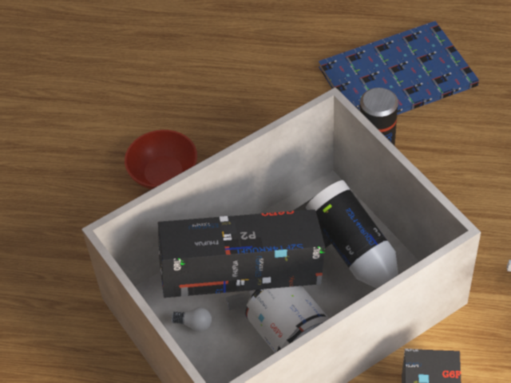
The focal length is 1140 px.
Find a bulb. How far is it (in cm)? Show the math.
Location: (193, 318)
Opposite edges: (172, 319), (211, 319)
Span in pixels = 211 - 172 = 39 px
Real span ≈ 5.4 cm
Depth = focal length × real span / span in pixels = 1140 × 5.4 / 39 = 157.8 cm
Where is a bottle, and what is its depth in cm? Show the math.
Location: (354, 234)
Opposite edges: (336, 250), (374, 222)
Span in pixels = √((374 - 336)² + (250 - 222)²) = 47 px
Real span ≈ 6.1 cm
Depth = focal length × real span / span in pixels = 1140 × 6.1 / 47 = 148.0 cm
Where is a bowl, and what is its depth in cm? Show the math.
Location: (160, 157)
Opposite edges: (128, 173), (188, 139)
Span in pixels = √((188 - 128)² + (173 - 139)²) = 69 px
Real span ≈ 10.4 cm
Depth = focal length × real span / span in pixels = 1140 × 10.4 / 69 = 171.8 cm
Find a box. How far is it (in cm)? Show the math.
Location: (240, 253)
Opposite edges: (159, 260), (324, 245)
Span in pixels = √((324 - 159)² + (260 - 245)²) = 166 px
Real span ≈ 20.8 cm
Depth = focal length × real span / span in pixels = 1140 × 20.8 / 166 = 142.8 cm
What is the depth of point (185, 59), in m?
1.851
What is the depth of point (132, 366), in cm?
152.0
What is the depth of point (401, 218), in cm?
157.4
